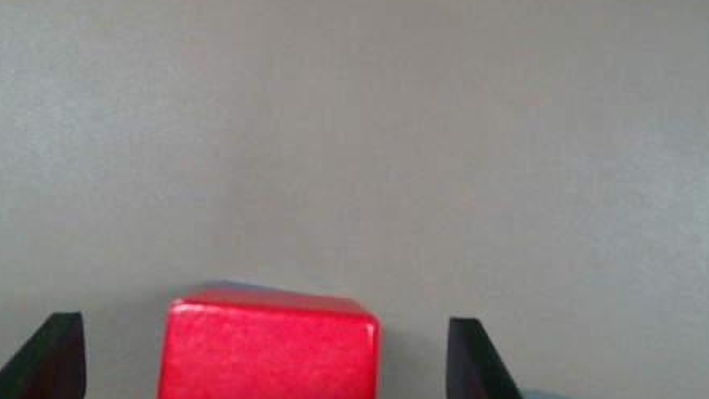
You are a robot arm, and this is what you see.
The three-part move needed to put the fingertips on the red block located at (268, 374) is one millimetre to the left, twelve millimetres down and two millimetres forward.
